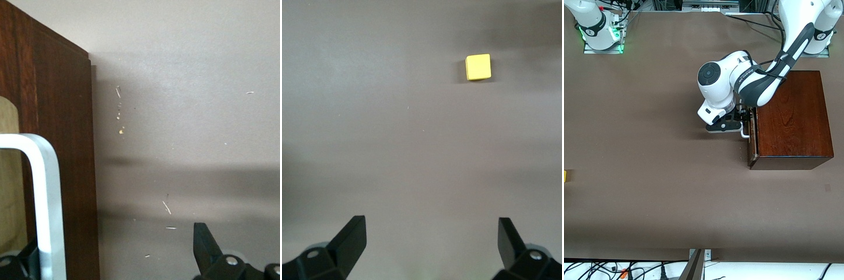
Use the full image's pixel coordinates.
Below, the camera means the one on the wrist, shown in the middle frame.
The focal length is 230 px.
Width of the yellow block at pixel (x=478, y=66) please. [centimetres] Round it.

5 cm

